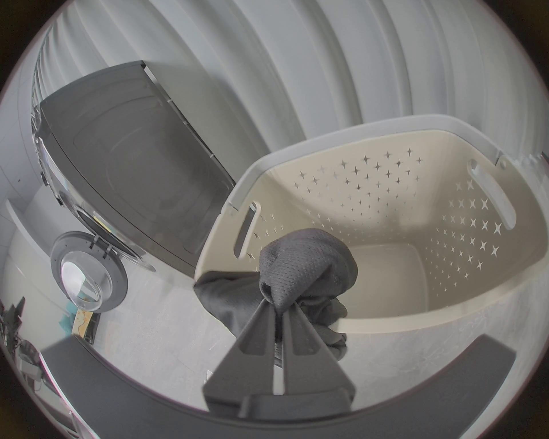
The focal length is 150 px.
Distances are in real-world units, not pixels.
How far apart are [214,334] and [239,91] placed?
853 mm

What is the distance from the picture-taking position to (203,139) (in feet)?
1.582

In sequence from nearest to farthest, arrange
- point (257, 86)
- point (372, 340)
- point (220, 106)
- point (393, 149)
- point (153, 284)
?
point (393, 149) < point (372, 340) < point (257, 86) < point (220, 106) < point (153, 284)

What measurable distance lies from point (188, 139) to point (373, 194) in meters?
0.576

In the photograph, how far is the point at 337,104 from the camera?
0.342 m

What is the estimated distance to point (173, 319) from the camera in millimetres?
596

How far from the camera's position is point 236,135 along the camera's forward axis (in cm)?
50.4

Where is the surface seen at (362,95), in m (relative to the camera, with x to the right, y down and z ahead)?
(0.247, -0.348, 0.303)

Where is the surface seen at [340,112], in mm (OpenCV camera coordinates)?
(191, -313, 356)

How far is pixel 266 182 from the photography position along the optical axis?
301mm

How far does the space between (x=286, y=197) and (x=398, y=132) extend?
0.258 meters

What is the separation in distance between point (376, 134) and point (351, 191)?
12.4 cm

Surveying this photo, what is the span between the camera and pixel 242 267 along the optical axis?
0.747 feet

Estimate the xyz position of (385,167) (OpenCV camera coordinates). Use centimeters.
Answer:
(20.6, -9.7, 22.9)

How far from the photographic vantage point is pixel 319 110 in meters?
0.377

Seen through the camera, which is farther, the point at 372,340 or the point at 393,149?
the point at 372,340

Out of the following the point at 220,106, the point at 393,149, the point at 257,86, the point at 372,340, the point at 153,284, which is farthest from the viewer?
the point at 153,284

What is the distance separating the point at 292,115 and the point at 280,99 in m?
0.069

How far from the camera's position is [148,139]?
30.4 cm

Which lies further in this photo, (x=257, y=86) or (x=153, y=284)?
(x=153, y=284)

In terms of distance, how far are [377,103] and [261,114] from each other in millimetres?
353

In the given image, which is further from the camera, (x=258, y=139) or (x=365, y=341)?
(x=258, y=139)

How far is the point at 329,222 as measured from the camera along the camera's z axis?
36.7cm
